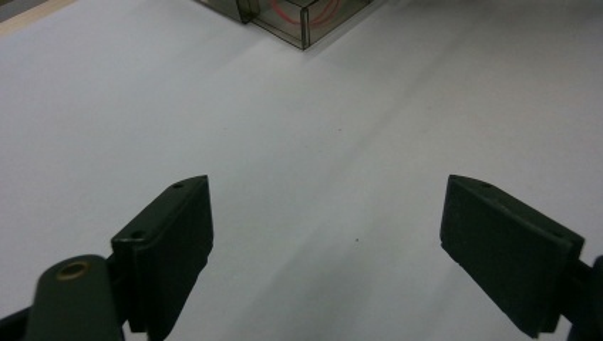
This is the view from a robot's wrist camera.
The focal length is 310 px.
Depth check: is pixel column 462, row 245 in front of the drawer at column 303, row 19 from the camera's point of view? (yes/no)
Yes.

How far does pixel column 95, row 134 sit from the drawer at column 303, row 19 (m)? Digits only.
0.161

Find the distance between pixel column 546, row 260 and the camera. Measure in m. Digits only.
0.062

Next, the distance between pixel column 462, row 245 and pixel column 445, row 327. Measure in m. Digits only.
0.058

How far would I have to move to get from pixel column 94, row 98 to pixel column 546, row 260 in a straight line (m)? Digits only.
0.271

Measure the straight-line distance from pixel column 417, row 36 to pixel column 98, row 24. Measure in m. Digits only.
0.283

